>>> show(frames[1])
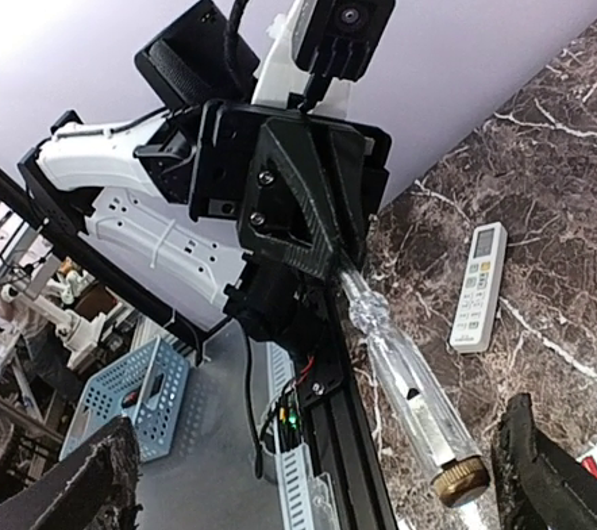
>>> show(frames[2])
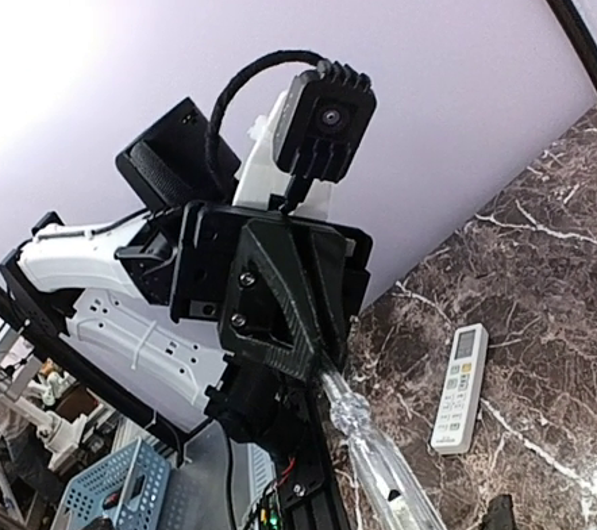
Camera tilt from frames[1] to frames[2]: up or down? up
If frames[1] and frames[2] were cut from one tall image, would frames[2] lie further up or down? up
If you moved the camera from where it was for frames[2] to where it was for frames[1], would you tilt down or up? down
